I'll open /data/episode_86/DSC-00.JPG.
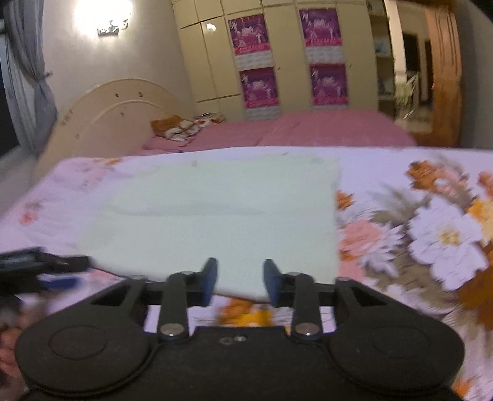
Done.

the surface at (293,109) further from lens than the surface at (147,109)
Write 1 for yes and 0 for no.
1
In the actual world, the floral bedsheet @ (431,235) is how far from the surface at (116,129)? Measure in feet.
It comes to 5.9 feet.
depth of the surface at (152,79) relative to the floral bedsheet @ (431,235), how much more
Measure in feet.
Estimated 5.2 feet.
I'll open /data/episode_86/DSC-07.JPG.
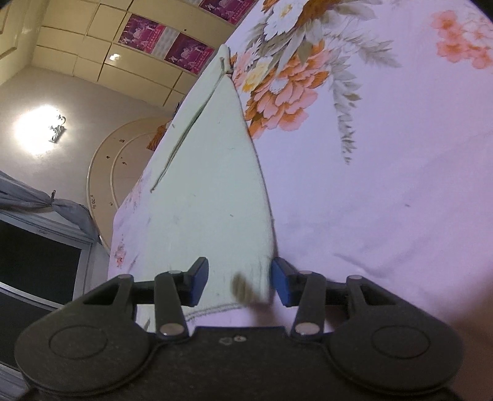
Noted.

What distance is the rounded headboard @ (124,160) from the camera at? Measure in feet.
Roughly 5.9 feet.
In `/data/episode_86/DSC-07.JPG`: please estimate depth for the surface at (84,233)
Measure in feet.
The depth is 4.4 feet.
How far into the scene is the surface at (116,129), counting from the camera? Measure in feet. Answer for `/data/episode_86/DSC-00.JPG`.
Its depth is about 4.7 feet.
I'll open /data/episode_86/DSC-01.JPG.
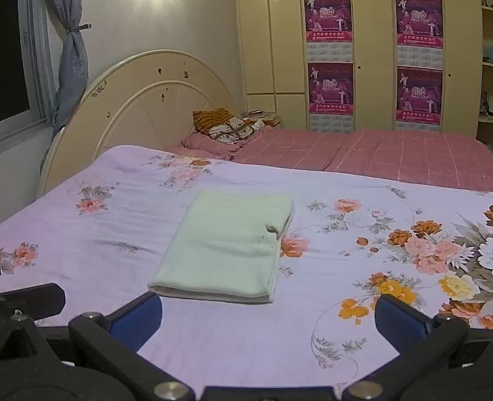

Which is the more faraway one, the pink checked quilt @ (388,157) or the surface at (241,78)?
The surface at (241,78), it's more distant.
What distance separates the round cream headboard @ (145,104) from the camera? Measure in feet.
Looks like 5.8 feet.
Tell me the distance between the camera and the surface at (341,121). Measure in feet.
The depth is 9.1 feet.
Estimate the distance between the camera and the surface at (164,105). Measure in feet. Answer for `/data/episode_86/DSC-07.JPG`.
Somewhere near 8.6 feet.
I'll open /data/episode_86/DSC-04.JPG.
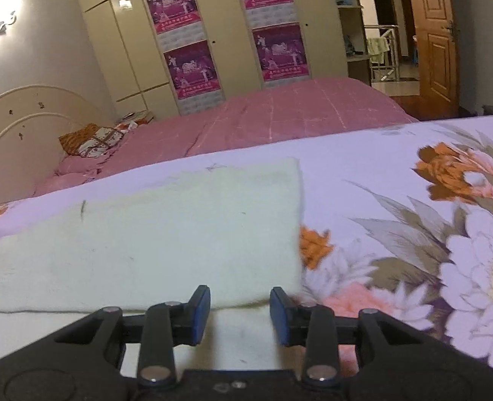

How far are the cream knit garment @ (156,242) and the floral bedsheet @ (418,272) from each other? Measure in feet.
Straight line: 0.7 feet.
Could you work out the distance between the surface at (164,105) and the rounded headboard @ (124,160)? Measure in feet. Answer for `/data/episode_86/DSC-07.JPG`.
Approximately 4.0 feet.
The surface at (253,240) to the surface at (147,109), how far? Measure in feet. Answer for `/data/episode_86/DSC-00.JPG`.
6.3 feet
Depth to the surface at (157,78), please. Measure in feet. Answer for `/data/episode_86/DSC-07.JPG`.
Somewhere near 7.6 feet.
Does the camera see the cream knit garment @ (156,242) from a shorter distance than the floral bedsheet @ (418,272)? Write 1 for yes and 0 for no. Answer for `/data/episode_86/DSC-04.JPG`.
0
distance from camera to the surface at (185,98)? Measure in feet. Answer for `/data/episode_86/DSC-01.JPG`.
It's 6.9 feet away.
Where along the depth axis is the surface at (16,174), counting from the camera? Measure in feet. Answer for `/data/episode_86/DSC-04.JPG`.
I'd say 3.8 feet.
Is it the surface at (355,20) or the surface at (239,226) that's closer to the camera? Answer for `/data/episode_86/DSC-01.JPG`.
The surface at (239,226).
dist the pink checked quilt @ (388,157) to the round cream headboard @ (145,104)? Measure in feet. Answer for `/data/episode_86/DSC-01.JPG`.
About 4.5 feet, straight-line.
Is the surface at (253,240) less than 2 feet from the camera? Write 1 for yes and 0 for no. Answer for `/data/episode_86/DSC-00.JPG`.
1
